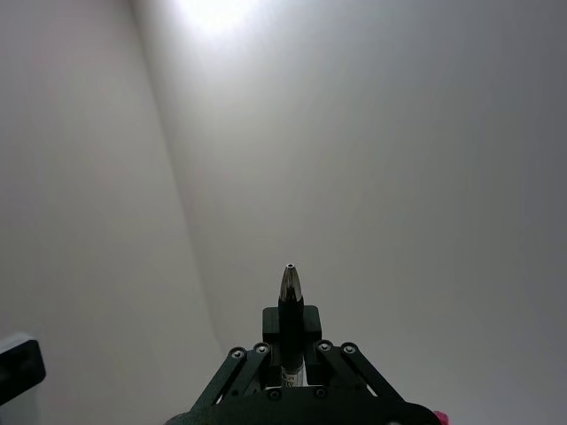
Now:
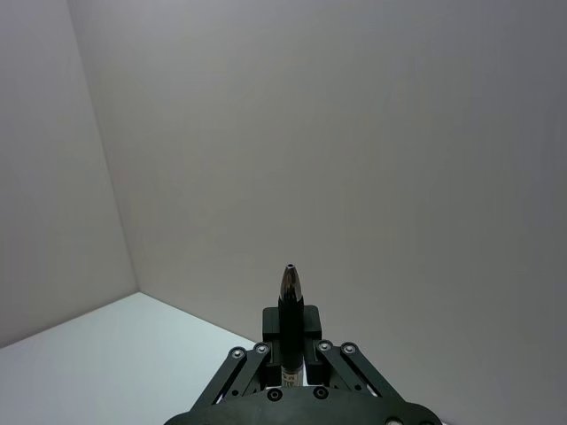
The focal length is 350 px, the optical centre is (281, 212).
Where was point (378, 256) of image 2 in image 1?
[421, 305]
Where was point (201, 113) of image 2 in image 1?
[272, 226]
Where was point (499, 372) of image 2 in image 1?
[540, 381]
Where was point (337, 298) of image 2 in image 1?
[400, 350]
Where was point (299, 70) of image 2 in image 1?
[337, 185]
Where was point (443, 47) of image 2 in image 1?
[422, 156]
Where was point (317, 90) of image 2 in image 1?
[351, 196]
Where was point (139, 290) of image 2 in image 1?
hidden
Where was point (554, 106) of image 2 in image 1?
[496, 178]
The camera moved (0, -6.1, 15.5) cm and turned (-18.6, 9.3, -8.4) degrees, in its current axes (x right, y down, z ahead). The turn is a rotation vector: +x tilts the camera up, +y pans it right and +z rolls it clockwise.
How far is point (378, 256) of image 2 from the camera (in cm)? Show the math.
Match in image 1: (421, 305)
Lens distortion: small
Corrected for the turn = (421, 305) rotated by (18.6, -9.3, 8.4) degrees = (349, 202)
Parallax in y = 202 − 256 = -54 px
Pixels from centre = 202 − 212 = -10 px
Depth = (focal length × move down − pixels from centre × move ahead) ÷ parallax = (350 × (-6.1) − (-10) × 15.5) ÷ (-54) = (-2135 − (-155)) ÷ (-54) = -1980 ÷ (-54) = 36.7 cm
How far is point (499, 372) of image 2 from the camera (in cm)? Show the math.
Match in image 1: (540, 381)
Lens distortion: small
Corrected for the turn = (540, 381) rotated by (18.6, -9.3, 8.4) degrees = (427, 273)
Parallax in y = 273 − 372 = -99 px
Pixels from centre = 273 − 212 = 61 px
Depth = (focal length × move down − pixels from centre × move ahead) ÷ parallax = (350 × (-6.1) − 61 × 15.5) ÷ (-99) = (-2135 − 945.5) ÷ (-99) = -3080.5 ÷ (-99) = 31.1 cm
